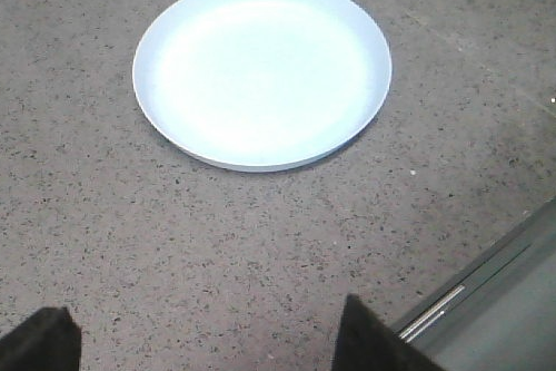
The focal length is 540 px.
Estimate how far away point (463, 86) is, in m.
0.394
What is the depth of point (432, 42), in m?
0.417
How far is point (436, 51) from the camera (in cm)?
41.2
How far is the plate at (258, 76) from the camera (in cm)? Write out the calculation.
Physical size ≈ 18.3 cm
Edges: (132, 76), (390, 76)
Apparent size = 390 - 132 = 258 px
Distance from the camera = focal length * physical size / apparent size = 540 * 18.3 / 258 = 38.3 cm
